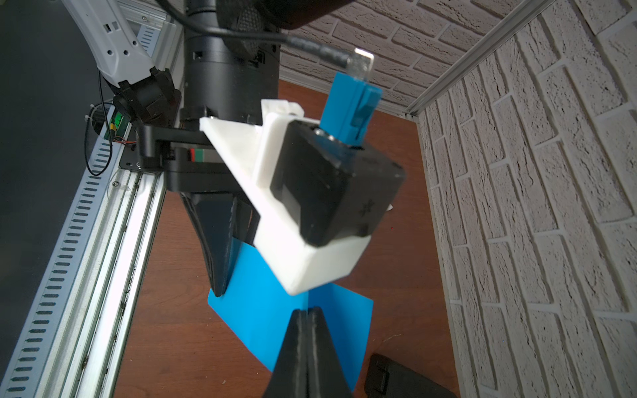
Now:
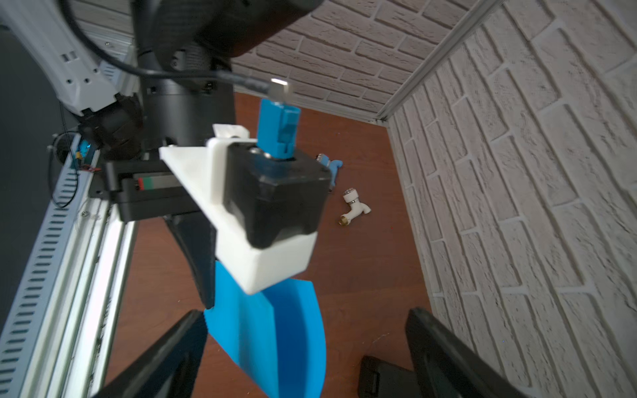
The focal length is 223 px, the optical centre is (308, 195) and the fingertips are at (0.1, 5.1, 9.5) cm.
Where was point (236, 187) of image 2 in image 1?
[295, 171]
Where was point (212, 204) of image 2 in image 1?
[259, 187]
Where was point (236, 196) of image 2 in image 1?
[291, 182]
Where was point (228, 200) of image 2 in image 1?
[279, 185]
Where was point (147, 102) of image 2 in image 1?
[190, 68]
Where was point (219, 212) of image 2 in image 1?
[267, 198]
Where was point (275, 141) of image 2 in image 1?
[347, 124]
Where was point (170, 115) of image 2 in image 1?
[212, 85]
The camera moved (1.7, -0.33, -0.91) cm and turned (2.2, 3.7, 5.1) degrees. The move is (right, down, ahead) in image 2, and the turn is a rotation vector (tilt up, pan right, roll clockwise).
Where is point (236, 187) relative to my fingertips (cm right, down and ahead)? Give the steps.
Match in image 1: (295, 171)
Lens distortion: small
Corrected for the turn = (295, 171) rotated by (-2.2, -3.7, -5.1) degrees = (279, 181)
Shift in x = 279 - 236 = 43 px
Pixels from centre = 279 - 308 = -29 px
Depth = (focal length * move right - pixels from centre * move ahead) / shift = (223 * 1.7 - (-29) * (-0.91)) / 43 = (379.1 - 26.39) / 43 = 352.71 / 43 = 8.2 cm
Right of the camera = (x - centre x) * depth / focal length = (236 - 308) * 8.2 / 223 = -2.6 cm
Down from the camera = (y - centre y) * depth / focal length = (187 - 195) * 8.2 / 223 = -0.3 cm
Offset = (right, down, depth) - fingertips = (-2.6, -0.3, 8.2) - (0.1, 5.1, 9.5) = (-2.7, -5.4, -1.3) cm
Is that point where the fingertips would close? no
